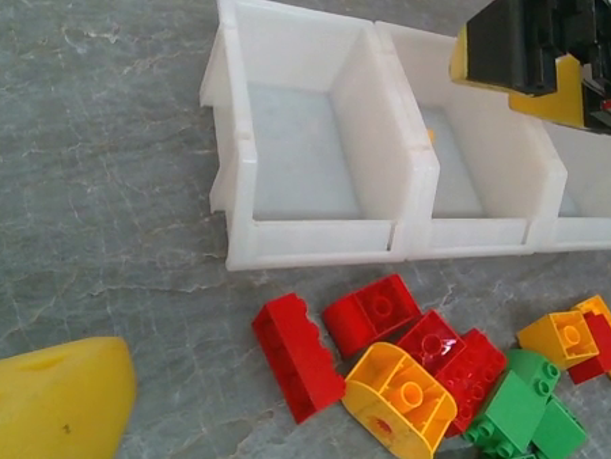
**Question:** How should the gripper move laterally to back off from the green brick @ (560, 433): to the right or to the left?
**Answer:** left

**Question:** in this photo, which way does the red lego @ (288, 336) have to slide to end up at the green brick @ (560, 433): right or left?
**Answer:** right

**Question:** Toward the red lego @ (288, 336) in the image: is the green brick @ (560, 433) moved up or down?
**Answer:** up

**Question:** Determine whether a 290 mm forward translation of the gripper moves the fingertips beyond the point level with the red lego @ (288, 336). (yes/no)
**Answer:** yes

